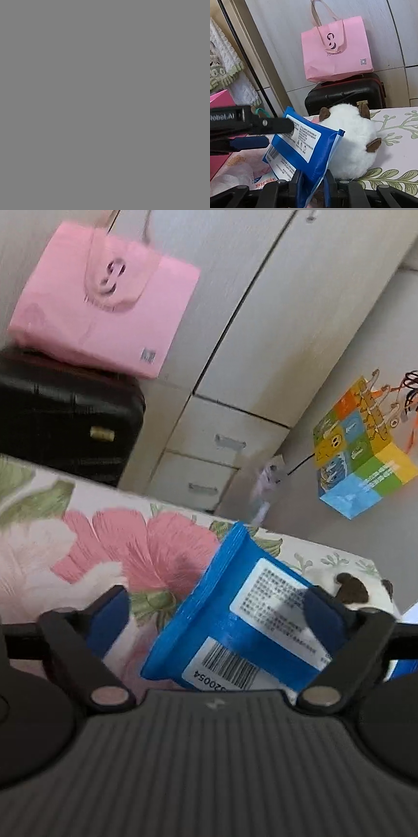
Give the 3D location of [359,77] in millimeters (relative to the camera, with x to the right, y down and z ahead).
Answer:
(205, -123, 809)

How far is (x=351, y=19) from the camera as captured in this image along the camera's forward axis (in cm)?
73.1

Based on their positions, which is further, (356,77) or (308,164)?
(356,77)

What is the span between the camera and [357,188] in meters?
0.084

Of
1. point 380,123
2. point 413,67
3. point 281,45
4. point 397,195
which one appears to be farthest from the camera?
point 281,45

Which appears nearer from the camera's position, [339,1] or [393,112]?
[393,112]

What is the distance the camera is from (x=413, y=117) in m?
0.243

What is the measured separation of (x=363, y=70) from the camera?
735mm

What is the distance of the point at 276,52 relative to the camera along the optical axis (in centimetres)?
99.6

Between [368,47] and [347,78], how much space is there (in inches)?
7.34

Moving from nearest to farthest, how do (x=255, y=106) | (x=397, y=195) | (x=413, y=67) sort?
1. (x=397, y=195)
2. (x=413, y=67)
3. (x=255, y=106)

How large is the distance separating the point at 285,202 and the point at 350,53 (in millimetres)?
740

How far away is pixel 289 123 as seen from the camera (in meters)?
0.186

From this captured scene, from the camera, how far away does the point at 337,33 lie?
2.526 feet

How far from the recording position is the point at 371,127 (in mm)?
170

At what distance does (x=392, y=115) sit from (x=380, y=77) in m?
0.687

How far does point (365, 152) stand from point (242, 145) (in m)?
0.159

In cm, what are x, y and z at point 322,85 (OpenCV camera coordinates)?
(4.2, -9.2, 89.1)

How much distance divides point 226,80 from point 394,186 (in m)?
1.146

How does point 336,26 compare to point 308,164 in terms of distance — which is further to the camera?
point 336,26

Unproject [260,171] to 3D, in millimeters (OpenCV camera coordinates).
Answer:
(-80, 99, 249)

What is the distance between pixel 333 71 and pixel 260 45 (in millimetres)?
660

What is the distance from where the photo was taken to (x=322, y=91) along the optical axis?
83.3cm
